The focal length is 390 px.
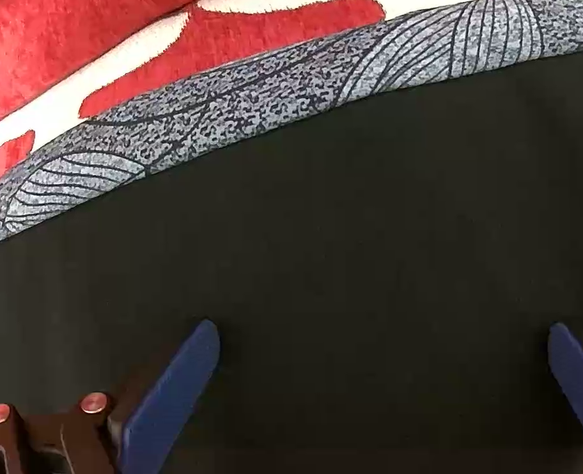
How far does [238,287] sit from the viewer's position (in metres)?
0.159

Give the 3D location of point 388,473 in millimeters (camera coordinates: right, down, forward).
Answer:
(30, 86, 121)

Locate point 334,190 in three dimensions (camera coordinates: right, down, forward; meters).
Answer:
(0.018, -0.019, 0.161)

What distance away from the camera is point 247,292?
157 millimetres

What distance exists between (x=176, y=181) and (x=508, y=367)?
0.541ft

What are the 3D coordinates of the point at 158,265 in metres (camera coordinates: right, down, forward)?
(-0.062, 0.014, 0.174)

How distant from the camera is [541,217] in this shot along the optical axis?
13.0 cm

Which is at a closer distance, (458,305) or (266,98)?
(458,305)

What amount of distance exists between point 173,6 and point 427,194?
0.223 metres

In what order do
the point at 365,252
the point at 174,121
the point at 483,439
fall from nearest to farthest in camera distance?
the point at 483,439
the point at 365,252
the point at 174,121

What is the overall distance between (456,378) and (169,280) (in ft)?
0.406

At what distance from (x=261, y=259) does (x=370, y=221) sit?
46 mm

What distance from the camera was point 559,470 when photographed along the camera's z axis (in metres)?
0.100

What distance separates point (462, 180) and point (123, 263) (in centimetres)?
15.8

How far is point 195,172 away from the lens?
0.607 ft

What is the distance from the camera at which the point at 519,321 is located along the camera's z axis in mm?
123

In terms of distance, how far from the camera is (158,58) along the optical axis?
0.824 feet

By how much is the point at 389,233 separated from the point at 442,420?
7.3 centimetres

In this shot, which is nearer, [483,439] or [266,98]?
[483,439]

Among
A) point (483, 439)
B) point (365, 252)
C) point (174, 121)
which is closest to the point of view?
point (483, 439)

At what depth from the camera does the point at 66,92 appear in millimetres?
275

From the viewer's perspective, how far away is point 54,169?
19.9cm

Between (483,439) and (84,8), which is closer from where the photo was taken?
(483,439)
